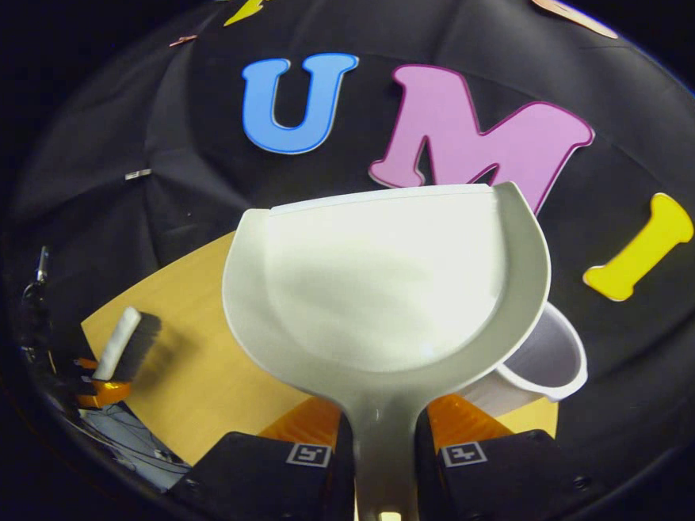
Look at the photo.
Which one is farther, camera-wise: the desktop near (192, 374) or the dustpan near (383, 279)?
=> desktop
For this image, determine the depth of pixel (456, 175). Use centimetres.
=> 41.7
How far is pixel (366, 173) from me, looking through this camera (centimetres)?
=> 52.0
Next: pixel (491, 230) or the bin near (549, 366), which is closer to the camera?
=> pixel (491, 230)
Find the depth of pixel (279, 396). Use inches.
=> 14.5
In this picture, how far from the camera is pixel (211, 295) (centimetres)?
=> 53.6
